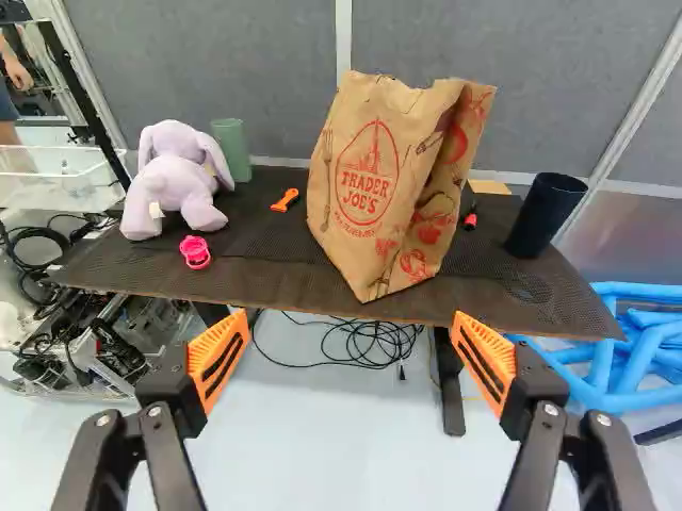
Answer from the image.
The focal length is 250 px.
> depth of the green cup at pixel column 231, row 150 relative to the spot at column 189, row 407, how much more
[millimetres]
By about 626 mm.
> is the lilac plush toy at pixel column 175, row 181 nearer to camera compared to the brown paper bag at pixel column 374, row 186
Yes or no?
no
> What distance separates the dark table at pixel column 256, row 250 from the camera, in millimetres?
Close to 567 mm.
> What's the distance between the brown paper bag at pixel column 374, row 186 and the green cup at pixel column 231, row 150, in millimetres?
Best guess: 526 mm.
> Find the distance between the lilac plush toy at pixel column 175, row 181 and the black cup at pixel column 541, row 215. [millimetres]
It comes to 766 mm.
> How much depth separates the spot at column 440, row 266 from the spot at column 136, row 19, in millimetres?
It's 178 mm farther away.
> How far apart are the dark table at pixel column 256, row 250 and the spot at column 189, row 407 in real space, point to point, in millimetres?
Somewhere around 485 mm.
